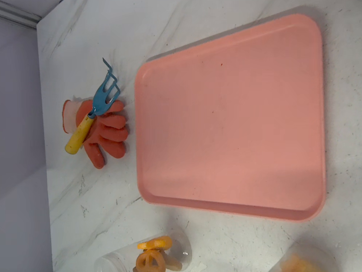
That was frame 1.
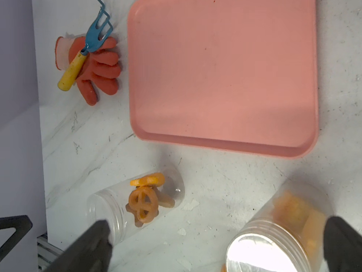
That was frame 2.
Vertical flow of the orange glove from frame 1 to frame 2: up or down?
up
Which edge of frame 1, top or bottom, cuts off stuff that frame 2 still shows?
bottom
